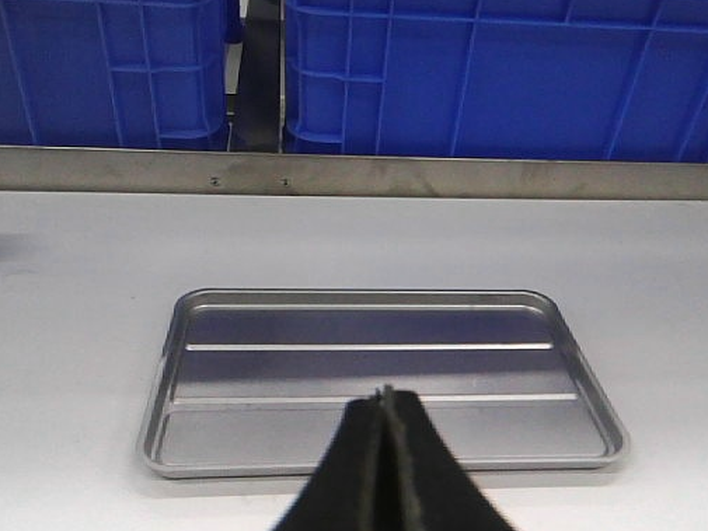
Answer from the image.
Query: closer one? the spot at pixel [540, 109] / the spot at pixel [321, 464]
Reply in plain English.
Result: Going with the spot at pixel [321, 464].
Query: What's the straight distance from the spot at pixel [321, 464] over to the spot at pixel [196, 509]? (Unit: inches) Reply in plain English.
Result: Looks like 9.5in.
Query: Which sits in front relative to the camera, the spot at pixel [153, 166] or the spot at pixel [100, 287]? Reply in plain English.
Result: The spot at pixel [100, 287], by the look of it.
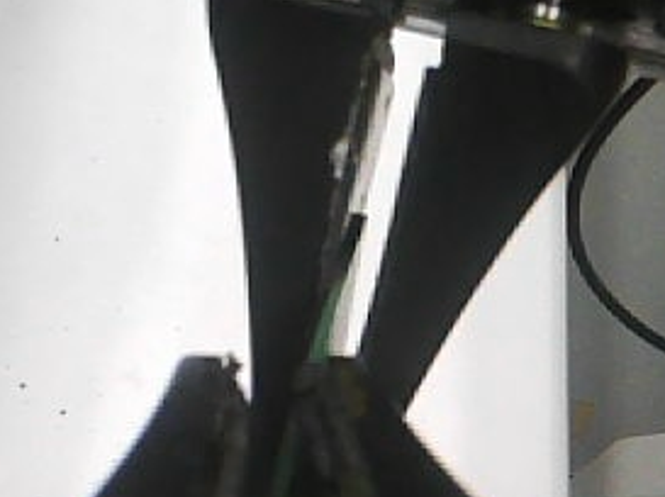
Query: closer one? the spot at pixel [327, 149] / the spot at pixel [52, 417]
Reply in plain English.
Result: Going with the spot at pixel [327, 149].
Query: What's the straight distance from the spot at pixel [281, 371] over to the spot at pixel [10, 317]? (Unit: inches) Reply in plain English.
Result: Looks like 8.4in.
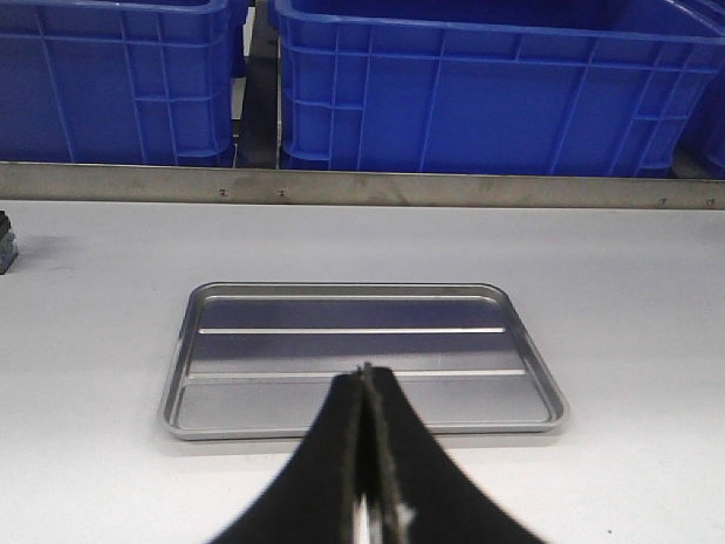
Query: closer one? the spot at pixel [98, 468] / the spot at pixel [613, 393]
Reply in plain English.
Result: Going with the spot at pixel [98, 468].
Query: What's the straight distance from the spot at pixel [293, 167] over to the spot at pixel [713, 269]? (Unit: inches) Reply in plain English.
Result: Looks like 15.9in.
